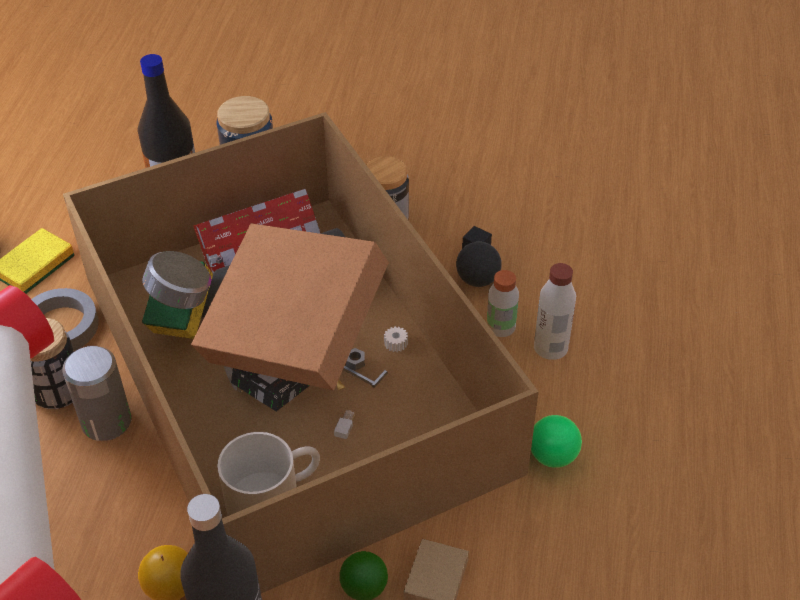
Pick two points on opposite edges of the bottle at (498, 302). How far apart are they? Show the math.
Physical span ≈ 4.1 cm
Endpoints: (488, 302), (517, 304)
Apparent span = sqrt((517 - 488)^2 + (304 - 302)^2) = 29 px
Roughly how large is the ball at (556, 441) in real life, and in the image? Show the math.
Physical span ≈ 6.4 cm
Endpoints: (553, 467), (560, 416)
Apparent span = sqrt((560 - 553)^2 + (467 - 416)^2) = 51 px
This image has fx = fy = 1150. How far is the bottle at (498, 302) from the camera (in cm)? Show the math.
Distance from the camera = focal length * physical span / apparent span = 1150 * 4.1 / 29 = 162.6 cm
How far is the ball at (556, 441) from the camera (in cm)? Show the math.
Distance from the camera = focal length * physical span / apparent span = 1150 * 6.4 / 51 = 144.3 cm
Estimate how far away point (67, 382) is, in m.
1.43
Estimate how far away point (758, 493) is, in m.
1.45
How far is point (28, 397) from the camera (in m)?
1.16
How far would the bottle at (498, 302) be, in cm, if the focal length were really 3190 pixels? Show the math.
Distance from the camera = focal length * physical span / apparent span = 3190 * 4.1 / 29 = 451.0 cm
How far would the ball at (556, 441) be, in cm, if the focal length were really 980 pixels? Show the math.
Distance from the camera = focal length * physical span / apparent span = 980 * 6.4 / 51 = 123.0 cm
